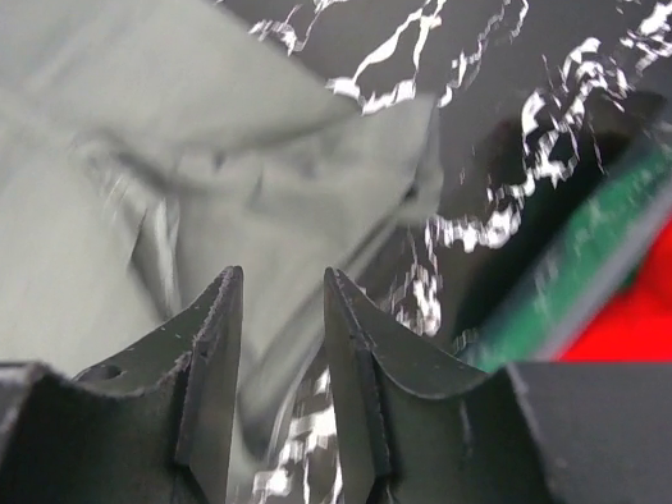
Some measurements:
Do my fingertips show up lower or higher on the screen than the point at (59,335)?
higher

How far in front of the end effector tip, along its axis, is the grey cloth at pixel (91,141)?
123 mm

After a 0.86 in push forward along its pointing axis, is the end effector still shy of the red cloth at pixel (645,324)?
yep

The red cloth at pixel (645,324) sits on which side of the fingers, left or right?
right

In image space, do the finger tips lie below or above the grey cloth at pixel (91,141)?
below

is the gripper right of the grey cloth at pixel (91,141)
yep

